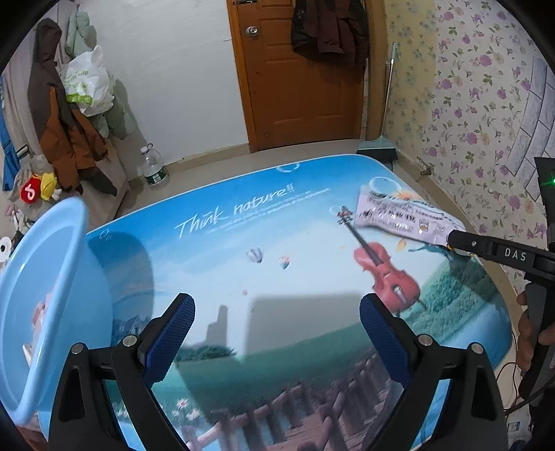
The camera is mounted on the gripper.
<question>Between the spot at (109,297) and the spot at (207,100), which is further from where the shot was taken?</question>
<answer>The spot at (207,100)</answer>
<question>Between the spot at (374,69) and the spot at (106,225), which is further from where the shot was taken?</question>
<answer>The spot at (374,69)</answer>
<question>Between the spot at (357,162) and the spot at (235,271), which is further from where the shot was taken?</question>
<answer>The spot at (357,162)</answer>
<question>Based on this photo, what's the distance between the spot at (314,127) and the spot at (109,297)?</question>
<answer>Approx. 63.5in</answer>
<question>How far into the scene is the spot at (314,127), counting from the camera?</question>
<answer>Approx. 56.8in</answer>
